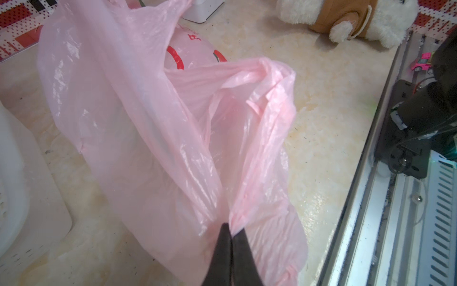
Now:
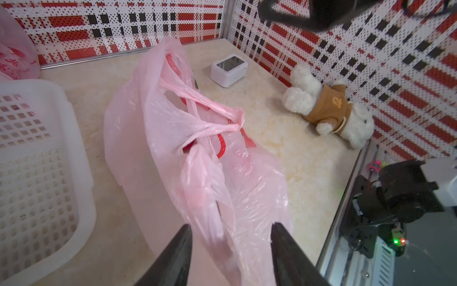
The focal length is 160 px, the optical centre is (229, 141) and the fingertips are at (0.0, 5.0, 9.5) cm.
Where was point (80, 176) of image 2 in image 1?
[5, 161]
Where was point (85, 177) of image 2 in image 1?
[10, 159]
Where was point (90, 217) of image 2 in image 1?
[19, 201]
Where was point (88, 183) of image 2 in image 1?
[15, 165]
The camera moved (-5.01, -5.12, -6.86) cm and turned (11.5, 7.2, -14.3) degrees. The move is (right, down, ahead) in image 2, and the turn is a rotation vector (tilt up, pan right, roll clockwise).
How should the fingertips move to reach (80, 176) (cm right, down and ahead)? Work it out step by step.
In image 1: (5, 161)
Lens distortion: small
With the camera's turn undone = (5, 161) rotated by (-11.5, -7.2, 14.3) degrees = (-73, 129)
Shift in x = -73 − 80 = -153 px
Pixels from centre = -73 − 229 = -302 px
Depth = (focal length × move right − pixels from centre × move ahead) ÷ shift = (160 × (-5.01) − (-302) × (-6.86)) ÷ (-153) = (-801.6 − 2071.72) ÷ (-153) = -2873.32 ÷ (-153) = 18.8 cm
Right of the camera ≈ -17.6 cm
Down from the camera ≈ 3.9 cm
Offset = (right, down, depth) − fingertips = (-17.6, 3.9, 18.8) − (0.0, 5.0, 9.5) = (-17.6, -1.1, 9.3) cm
Between the fingers? no
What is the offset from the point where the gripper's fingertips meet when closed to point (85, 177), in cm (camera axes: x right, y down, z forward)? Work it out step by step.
In image 1: (10, 159)
Lens distortion: small
With the camera's turn undone = (10, 159) rotated by (-11.5, -7.2, 14.3) degrees = (-64, 128)
Shift in x = -64 − 85 = -149 px
Pixels from centre = -64 − 229 = -293 px
Depth = (focal length × move right − pixels from centre × move ahead) ÷ shift = (160 × (-5.01) − (-293) × (-6.86)) ÷ (-149) = (-801.6 − 2009.98) ÷ (-149) = -2811.58 ÷ (-149) = 18.9 cm
Right of the camera ≈ -17.1 cm
Down from the camera ≈ 4.1 cm
Offset = (right, down, depth) − fingertips = (-17.1, 4.1, 18.9) − (0.0, 5.0, 9.5) = (-17.1, -0.9, 9.4) cm
Between the fingers? no
